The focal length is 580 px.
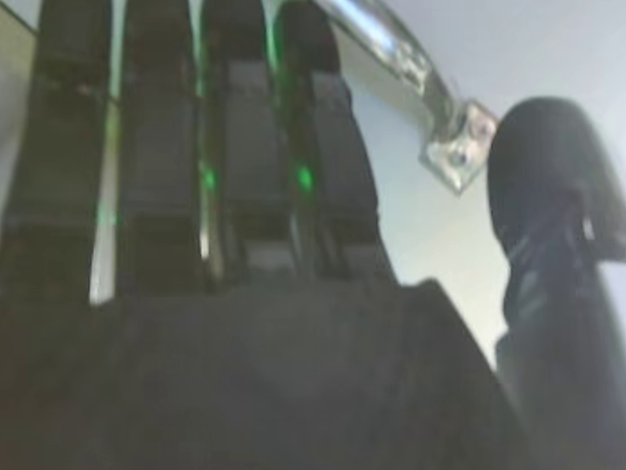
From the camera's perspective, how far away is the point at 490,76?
0.661 ft

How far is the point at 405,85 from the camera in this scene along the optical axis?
0.640 ft

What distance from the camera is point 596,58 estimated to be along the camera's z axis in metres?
0.202

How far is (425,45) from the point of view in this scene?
0.660 feet

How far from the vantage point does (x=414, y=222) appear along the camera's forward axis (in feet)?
0.649

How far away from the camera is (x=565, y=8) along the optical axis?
0.661 ft

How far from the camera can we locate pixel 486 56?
20.1 cm
